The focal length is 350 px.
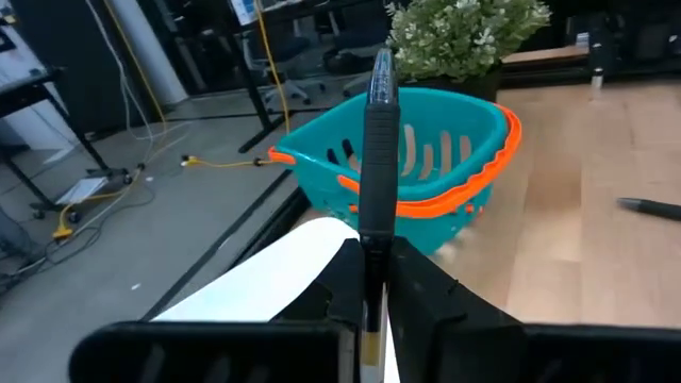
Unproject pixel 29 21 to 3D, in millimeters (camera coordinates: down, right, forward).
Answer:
(-1875, -3392, 3695)

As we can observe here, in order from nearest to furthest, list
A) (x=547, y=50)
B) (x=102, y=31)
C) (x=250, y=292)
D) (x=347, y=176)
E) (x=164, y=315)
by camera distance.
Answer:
(x=164, y=315), (x=250, y=292), (x=347, y=176), (x=547, y=50), (x=102, y=31)

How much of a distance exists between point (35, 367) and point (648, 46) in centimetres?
243.8

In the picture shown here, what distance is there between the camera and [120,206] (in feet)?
9.358

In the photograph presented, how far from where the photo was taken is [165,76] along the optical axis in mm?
4740

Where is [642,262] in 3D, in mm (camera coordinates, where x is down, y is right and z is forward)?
(51, 227, 260)

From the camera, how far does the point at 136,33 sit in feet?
14.421

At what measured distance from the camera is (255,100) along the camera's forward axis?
3253 mm

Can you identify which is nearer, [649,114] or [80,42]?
[649,114]

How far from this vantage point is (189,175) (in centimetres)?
299.6

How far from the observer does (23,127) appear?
4229 millimetres

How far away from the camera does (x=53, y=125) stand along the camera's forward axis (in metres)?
4.179

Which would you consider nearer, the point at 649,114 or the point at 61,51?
the point at 649,114

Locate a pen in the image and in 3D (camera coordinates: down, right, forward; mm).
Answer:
[380, 128], at (-19, 11, 99)

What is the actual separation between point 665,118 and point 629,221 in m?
0.193

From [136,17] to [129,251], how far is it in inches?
139.71

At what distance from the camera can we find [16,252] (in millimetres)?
2563

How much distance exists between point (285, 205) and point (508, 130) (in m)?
0.261
